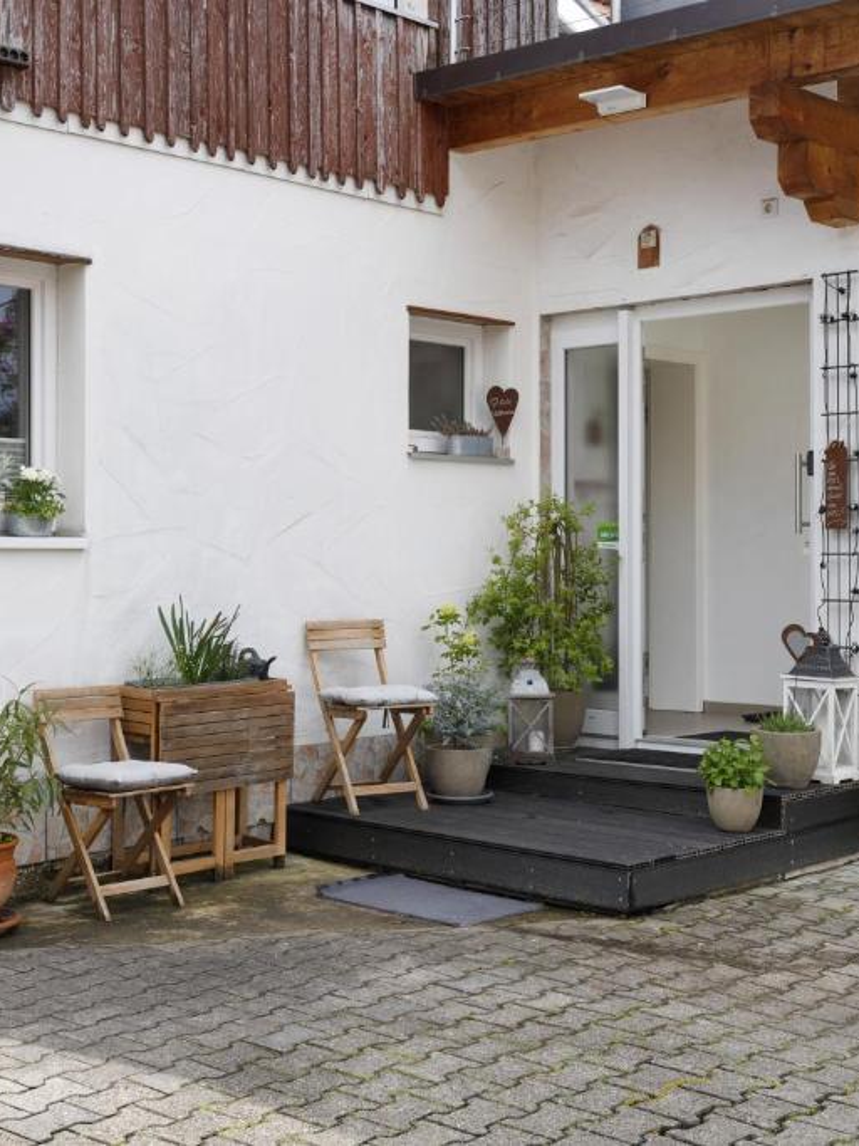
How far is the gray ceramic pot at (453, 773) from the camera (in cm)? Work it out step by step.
Endpoints: (423, 771), (490, 771)
True size: about 30.9 cm
Apparent size = 490 - 423 = 67 px
Focal length: about 1550 px
Distance = focal length * true size / apparent size = 1550 * 30.9 / 67 = 714.9 cm
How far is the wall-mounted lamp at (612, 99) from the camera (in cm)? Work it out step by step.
Endpoints: (585, 102), (645, 92)
True size: about 26.9 cm
Apparent size = sqrt((645 - 585)^2 + (102 - 92)^2) = 61 px
Distance = focal length * true size / apparent size = 1550 * 26.9 / 61 = 683.5 cm
